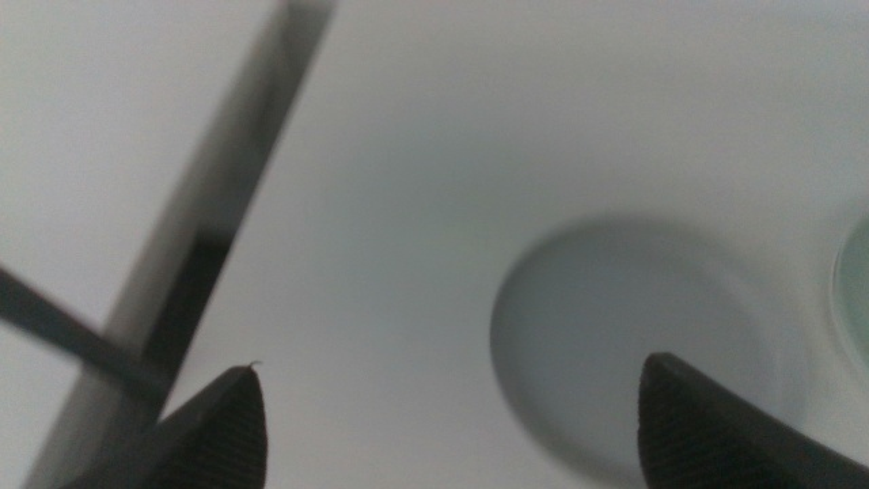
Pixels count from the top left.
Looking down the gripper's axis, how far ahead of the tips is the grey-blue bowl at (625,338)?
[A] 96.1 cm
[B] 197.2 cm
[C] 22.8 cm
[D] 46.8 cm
[C]
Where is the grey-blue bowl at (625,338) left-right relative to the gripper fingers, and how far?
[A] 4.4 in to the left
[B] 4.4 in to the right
[B]
